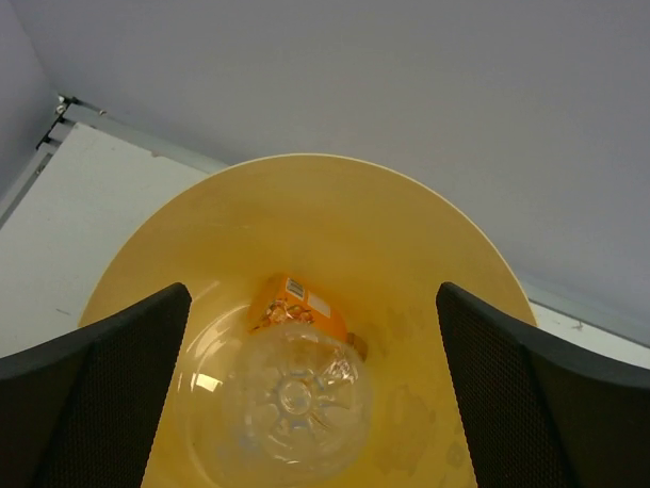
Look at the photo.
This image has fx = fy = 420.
distance camera to the spot at (532, 52)	28 centimeters
camera range to the spot at (80, 206)	43 centimeters
the spot at (614, 177) depth	35 centimeters
range to the spot at (84, 439)	9 centimeters
camera depth of the spot at (22, 45)	41 centimeters
depth gap the spot at (428, 342) vs the spot at (497, 21)	6 centimeters
the spot at (428, 342) to the spot at (497, 21) straight line	23 centimeters
straight-line distance the spot at (22, 45) to the spot at (84, 439)	47 centimeters
